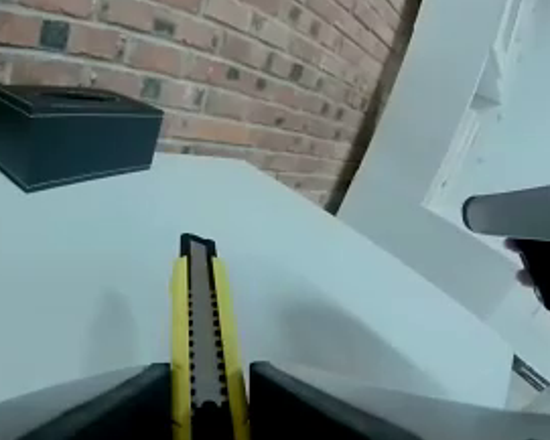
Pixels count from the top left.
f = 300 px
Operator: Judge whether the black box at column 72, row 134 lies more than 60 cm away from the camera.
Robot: No.
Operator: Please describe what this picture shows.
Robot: A gripper with yellow-edged fingers points over a white table, with a dark box on the left, a wall with a brick pattern behind, and a grey cylindrical object at the right edge.
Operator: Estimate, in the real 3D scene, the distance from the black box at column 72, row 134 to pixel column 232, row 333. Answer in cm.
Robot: 28.1
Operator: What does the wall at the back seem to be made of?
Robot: It seems to be made of bricks.
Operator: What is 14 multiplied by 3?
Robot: 14 multiplied by 3 is 42.
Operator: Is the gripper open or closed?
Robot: The gripper looks closed.
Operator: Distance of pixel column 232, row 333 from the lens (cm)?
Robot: 12.0
